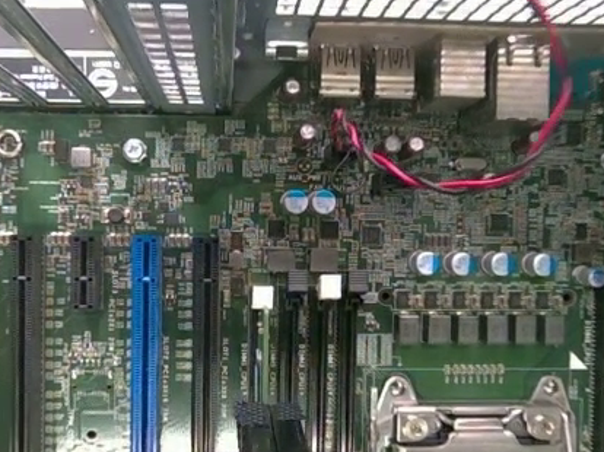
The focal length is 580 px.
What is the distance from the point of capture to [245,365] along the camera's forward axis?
201 millimetres

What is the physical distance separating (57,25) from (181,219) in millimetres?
90

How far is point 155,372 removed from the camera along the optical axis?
190 millimetres

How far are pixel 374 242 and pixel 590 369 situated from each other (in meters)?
0.093

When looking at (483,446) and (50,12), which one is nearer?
(50,12)

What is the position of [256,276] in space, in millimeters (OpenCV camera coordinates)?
(-16, 18, 202)

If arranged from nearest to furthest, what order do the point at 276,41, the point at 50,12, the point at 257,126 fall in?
the point at 50,12, the point at 276,41, the point at 257,126

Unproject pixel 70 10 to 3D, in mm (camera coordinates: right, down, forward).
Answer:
(-46, -43, 111)

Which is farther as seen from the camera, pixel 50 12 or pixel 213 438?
pixel 213 438

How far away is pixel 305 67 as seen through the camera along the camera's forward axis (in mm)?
197

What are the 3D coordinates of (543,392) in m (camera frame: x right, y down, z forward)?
(0.087, 0.061, 0.214)

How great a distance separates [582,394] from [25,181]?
0.703ft

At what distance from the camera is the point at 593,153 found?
0.722 ft

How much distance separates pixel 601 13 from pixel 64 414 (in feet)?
0.691

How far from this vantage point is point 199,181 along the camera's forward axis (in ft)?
0.656

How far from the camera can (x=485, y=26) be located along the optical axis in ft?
0.582

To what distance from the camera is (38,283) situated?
189mm

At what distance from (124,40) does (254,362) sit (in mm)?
119

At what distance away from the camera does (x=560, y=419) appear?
212 millimetres

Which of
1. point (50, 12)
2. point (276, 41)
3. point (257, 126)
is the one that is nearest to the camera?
point (50, 12)

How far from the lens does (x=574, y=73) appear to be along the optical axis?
209 mm

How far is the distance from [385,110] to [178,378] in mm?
120
